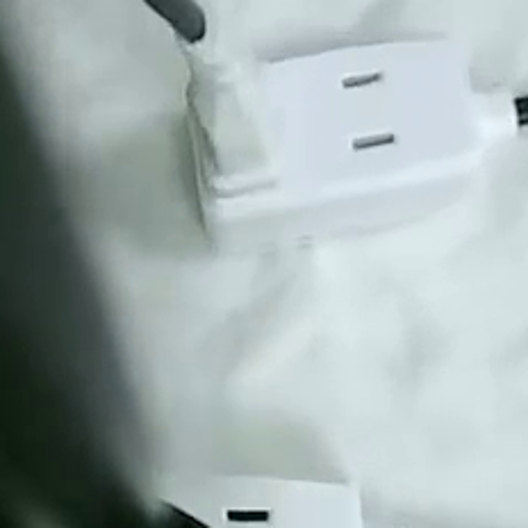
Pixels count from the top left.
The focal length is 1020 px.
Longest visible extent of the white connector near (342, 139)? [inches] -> around 2.4 in
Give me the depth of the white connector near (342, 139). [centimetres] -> Depth: 19.9 cm.
